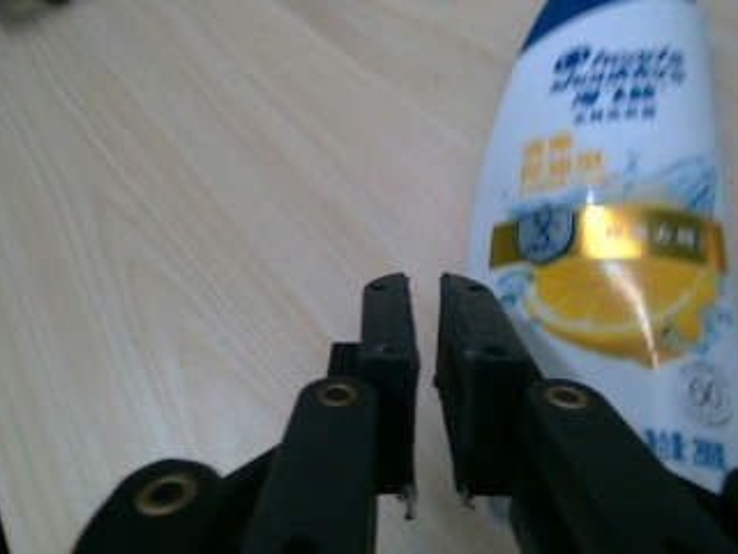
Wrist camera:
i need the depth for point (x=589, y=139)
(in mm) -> 124 millimeters
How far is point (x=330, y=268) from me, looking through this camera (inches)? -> 6.4 inches
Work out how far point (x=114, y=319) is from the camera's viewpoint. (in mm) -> 171 millimeters
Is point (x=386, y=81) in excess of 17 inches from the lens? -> no
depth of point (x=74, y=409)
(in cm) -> 15.7 centimeters
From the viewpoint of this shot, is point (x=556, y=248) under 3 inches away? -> no
